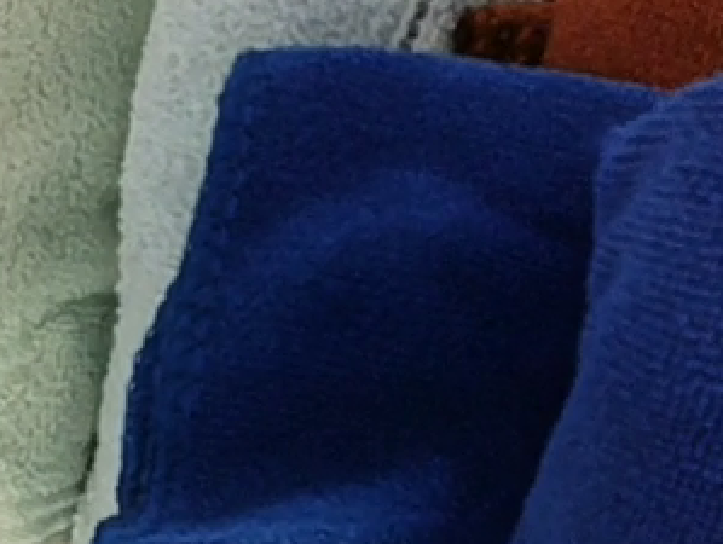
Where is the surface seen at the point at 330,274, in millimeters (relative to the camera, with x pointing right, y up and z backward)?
(-4, 0, -108)

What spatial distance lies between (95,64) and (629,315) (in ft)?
0.386

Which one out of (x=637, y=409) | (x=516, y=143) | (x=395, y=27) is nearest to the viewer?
(x=637, y=409)

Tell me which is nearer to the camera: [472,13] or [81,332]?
[472,13]

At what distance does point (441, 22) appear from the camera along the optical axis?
0.418 feet

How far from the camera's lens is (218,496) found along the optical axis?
4.42 inches

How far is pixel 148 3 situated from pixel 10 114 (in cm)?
3.4

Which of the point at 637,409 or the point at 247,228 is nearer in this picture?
the point at 637,409

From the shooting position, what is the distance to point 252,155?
0.112 m

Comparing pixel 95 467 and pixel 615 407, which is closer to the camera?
pixel 615 407

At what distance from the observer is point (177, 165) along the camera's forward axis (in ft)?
0.462

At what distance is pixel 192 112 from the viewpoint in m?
0.138

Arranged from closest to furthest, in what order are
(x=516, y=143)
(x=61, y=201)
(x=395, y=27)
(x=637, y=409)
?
(x=637, y=409)
(x=516, y=143)
(x=395, y=27)
(x=61, y=201)

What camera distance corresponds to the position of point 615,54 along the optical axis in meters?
0.121

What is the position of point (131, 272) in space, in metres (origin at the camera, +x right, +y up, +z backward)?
(-0.044, 0.001, -0.151)

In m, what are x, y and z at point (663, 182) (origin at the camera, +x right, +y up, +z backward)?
(0.026, 0.008, -0.068)

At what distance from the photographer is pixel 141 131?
144 millimetres

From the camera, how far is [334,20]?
0.418 feet

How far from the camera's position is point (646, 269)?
0.068 metres

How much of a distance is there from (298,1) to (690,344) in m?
0.090

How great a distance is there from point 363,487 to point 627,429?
47mm
